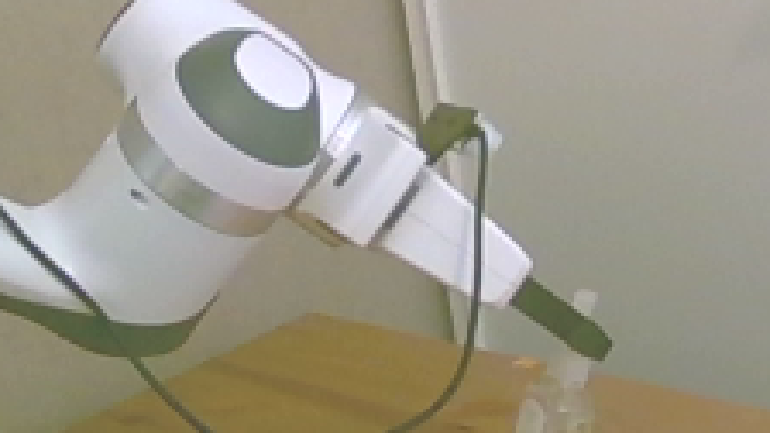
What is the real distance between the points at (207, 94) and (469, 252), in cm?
16.6
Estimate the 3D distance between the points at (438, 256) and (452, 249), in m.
0.008
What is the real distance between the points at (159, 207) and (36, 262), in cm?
6.4
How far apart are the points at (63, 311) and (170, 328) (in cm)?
5.6
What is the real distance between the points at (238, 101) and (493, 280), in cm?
17.1
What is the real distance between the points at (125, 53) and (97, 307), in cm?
13.9
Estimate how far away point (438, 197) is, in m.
0.731
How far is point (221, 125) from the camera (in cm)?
65.9
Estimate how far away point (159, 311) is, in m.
0.696
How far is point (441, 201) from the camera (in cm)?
73.0
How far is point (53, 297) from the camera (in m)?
0.671
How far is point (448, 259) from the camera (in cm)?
73.0
